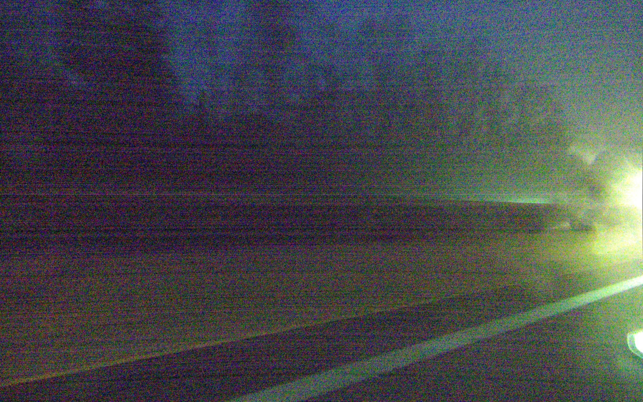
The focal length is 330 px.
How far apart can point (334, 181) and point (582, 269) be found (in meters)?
36.4

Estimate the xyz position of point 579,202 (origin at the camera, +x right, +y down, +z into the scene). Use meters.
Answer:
(10.02, -0.02, 12.93)

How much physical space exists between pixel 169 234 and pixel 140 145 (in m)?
30.7

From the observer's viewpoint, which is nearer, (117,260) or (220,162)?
(117,260)

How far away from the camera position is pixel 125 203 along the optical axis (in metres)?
4.50

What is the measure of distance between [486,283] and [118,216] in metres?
6.04

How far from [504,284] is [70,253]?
267 inches

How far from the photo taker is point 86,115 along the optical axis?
3347 centimetres

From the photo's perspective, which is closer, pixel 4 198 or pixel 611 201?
pixel 4 198

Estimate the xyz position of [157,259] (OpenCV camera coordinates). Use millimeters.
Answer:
(-1713, 556, 3393)

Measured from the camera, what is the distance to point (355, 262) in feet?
15.4

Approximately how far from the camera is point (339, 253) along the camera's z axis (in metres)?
4.60

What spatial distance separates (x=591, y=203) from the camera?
13431mm

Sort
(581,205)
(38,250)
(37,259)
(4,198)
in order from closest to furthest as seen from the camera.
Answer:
(37,259)
(38,250)
(4,198)
(581,205)

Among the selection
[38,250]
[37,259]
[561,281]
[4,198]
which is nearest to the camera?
[37,259]

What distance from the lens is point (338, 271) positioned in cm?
457

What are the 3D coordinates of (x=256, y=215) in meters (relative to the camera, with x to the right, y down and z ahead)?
(-1.07, 0.19, 5.22)

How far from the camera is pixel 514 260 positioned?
691 centimetres

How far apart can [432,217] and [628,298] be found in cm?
340

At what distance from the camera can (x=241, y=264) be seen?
3842 millimetres

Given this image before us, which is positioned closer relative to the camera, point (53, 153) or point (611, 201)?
point (611, 201)

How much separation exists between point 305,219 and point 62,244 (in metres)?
3.19

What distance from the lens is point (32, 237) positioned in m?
3.47
